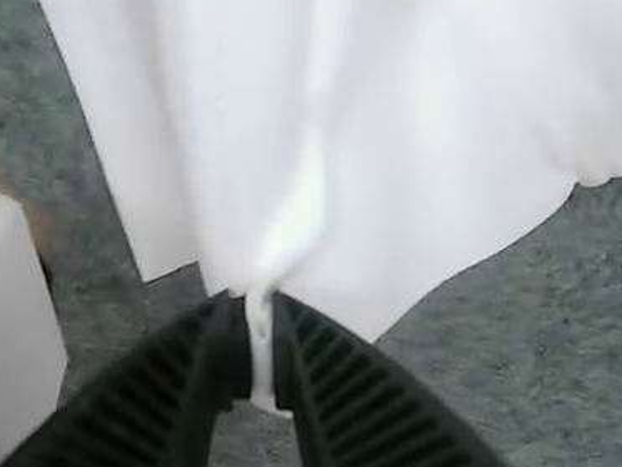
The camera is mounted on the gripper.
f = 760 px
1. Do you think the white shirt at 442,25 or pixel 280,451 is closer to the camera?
the white shirt at 442,25
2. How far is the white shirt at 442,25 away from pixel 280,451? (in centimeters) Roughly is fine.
12 cm
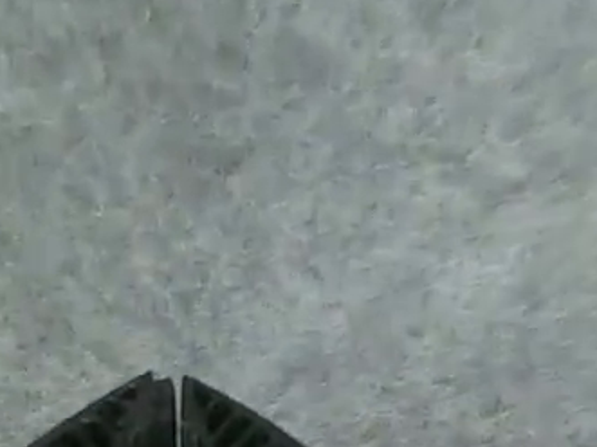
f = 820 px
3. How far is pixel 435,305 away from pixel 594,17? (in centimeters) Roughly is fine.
7 cm
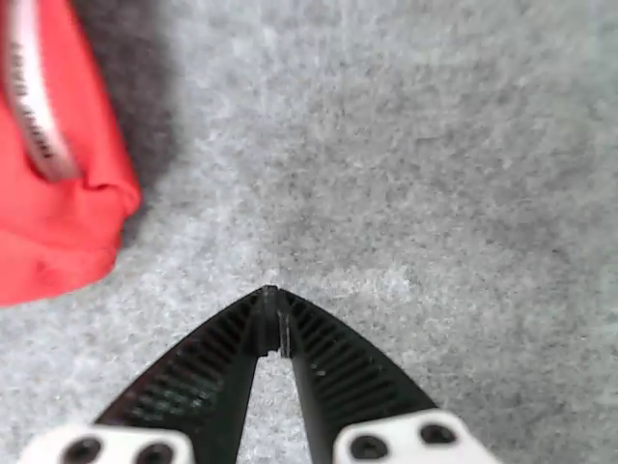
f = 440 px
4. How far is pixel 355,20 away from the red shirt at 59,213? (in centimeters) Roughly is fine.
9 cm
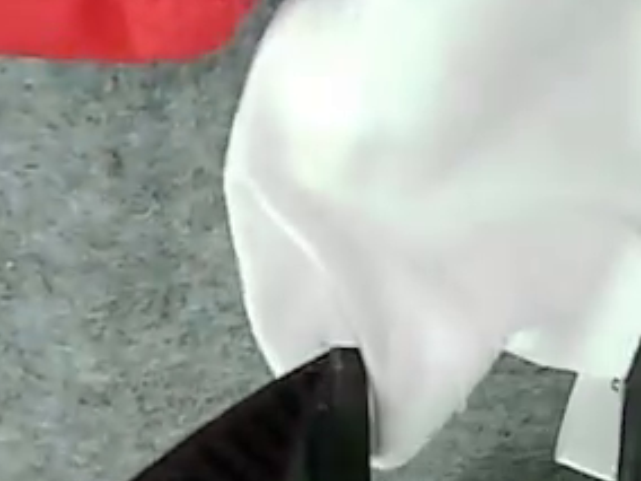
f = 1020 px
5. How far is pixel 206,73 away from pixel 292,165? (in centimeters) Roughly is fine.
3 cm
